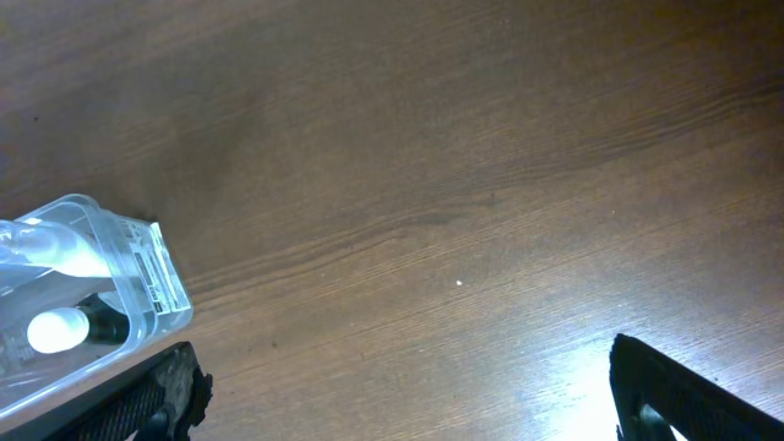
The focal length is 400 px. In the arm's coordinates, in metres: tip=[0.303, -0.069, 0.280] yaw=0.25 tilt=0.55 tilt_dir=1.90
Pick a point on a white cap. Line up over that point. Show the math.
White cap: at (58, 328)
Where the gripper would land: (403, 292)
Error right in the image ≈ -0.245 m
Error up in the image ≈ -0.022 m
Image right, in the arm's axes = (cos(yaw), sin(yaw)) = (cos(0.25), sin(0.25)) = (0.969, 0.247)
Image up, in the arm's axes = (-sin(yaw), cos(yaw)) = (-0.247, 0.969)
Move = error right × image right + error up × image up = -0.245 × (0.969, 0.247) + (-0.022) × (-0.247, 0.969) = (-0.232, -0.082) m
Target = tip + move = (0.303, -0.069) + (-0.232, -0.082) = (0.071, -0.151) m
Distance to move = √((-0.232)² + (-0.082)²) = 0.246 m
Already lined up (within 0.02 m)? 0.246 ≥ 0.02, so no
